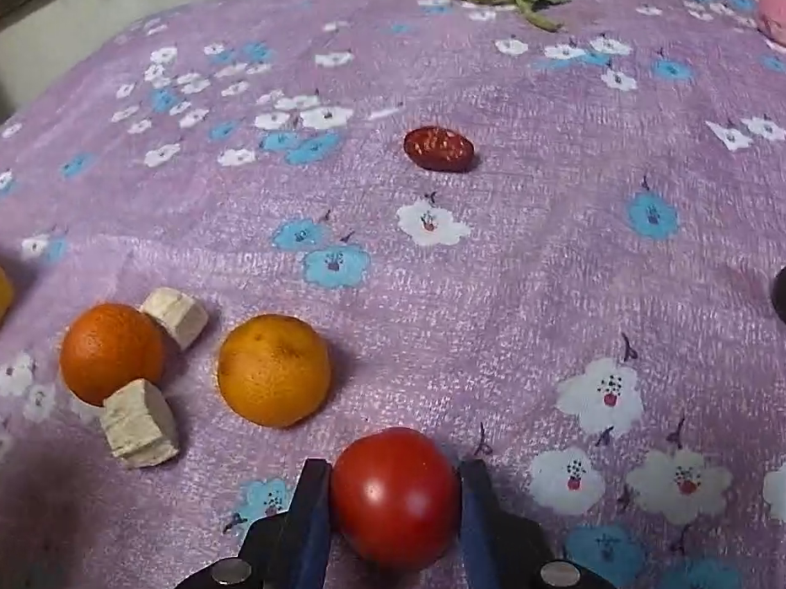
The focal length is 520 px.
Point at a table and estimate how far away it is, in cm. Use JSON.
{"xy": [562, 251], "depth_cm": 16.5}
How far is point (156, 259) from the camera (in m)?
0.20
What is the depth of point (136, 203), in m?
0.23
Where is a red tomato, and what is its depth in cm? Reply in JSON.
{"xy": [394, 509], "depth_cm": 10.3}
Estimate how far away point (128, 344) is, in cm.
14.0
